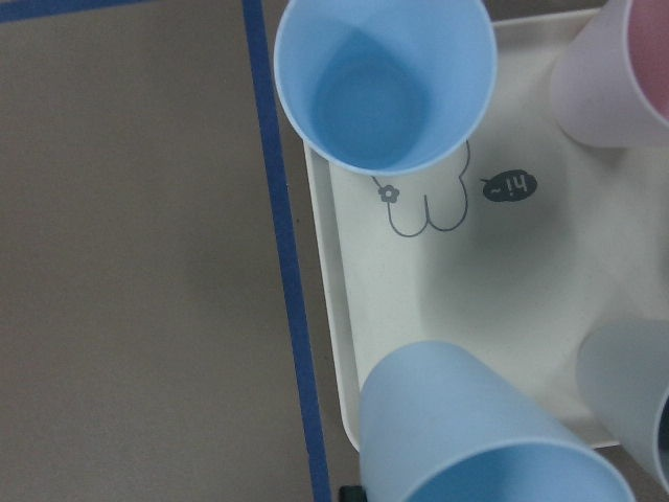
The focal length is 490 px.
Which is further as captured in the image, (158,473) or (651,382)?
(158,473)

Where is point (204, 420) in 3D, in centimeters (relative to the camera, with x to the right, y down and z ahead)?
(-7.1, 9.1, 26.5)

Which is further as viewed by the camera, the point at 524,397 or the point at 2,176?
the point at 2,176

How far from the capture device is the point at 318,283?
0.854 ft

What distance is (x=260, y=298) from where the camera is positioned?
0.854 ft

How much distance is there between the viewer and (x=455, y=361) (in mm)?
177

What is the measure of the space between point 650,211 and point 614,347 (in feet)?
0.26

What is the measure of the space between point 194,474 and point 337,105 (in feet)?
0.70

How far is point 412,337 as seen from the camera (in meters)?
0.26

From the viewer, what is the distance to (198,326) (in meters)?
0.26

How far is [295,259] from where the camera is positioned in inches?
10.21

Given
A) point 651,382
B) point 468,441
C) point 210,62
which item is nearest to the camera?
point 468,441

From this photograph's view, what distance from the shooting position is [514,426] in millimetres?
138

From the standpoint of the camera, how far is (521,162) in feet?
0.83

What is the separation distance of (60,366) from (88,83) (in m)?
0.15

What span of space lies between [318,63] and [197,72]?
0.242 ft

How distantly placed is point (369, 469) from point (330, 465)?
126 millimetres

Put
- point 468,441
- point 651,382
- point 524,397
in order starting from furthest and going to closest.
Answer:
1. point 651,382
2. point 524,397
3. point 468,441

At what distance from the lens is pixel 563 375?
0.863 feet

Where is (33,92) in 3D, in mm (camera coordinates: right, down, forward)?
(-157, -84, 252)

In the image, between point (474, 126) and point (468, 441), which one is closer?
point (468, 441)

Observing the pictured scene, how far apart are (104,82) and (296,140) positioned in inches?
4.10

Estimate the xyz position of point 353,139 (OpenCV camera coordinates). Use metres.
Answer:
(0.010, -0.059, 0.250)
